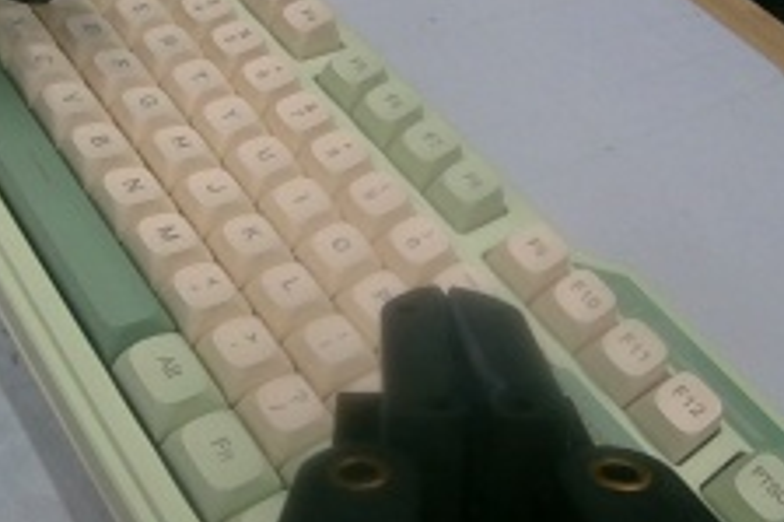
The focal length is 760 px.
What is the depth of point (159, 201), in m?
0.200
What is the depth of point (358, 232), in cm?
20.6
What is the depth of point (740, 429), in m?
0.197
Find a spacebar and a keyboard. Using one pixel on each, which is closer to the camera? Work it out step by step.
Spacebar: at (99, 282), depth ~ 18.1 cm
Keyboard: at (208, 183), depth ~ 20.5 cm
Depths: 18.1 < 20.5
Closer to the camera: spacebar
